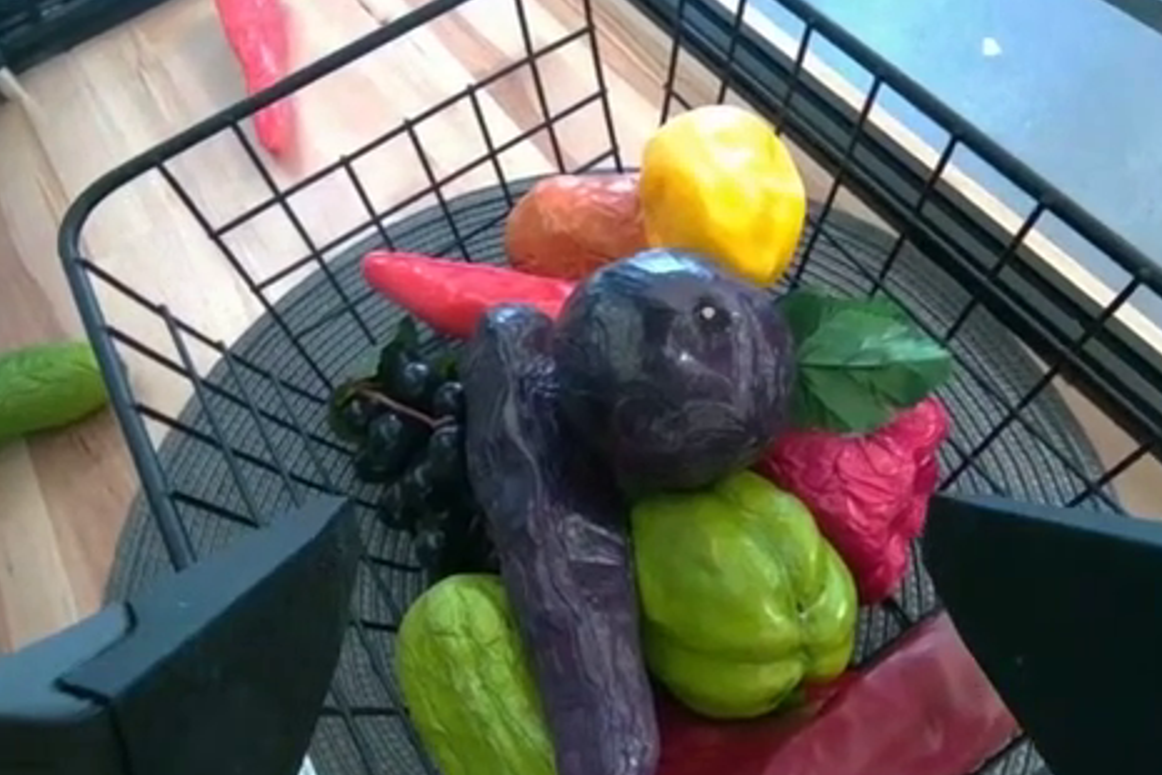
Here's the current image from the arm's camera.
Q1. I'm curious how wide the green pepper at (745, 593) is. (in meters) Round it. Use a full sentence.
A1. Side to side, the width of the green pepper at (745, 593) is about 0.06 meters.

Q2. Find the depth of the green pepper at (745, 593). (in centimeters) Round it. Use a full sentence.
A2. The green pepper at (745, 593) appears at a camera distance of 20 centimeters.

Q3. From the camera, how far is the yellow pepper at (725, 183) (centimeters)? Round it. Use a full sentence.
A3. The camera sees the yellow pepper at (725, 183) at a depth of 25 centimeters.

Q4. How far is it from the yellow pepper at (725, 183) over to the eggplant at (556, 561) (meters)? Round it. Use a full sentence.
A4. The 3D distance between the yellow pepper at (725, 183) and the eggplant at (556, 561) comes to 0.13 meters.

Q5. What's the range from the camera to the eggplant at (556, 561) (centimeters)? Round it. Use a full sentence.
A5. Seen from the camera, the eggplant at (556, 561) lies at a depth of 21 centimeters.

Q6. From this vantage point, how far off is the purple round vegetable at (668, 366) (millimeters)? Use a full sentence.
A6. From the lens, the purple round vegetable at (668, 366) is about 205 millimeters away.

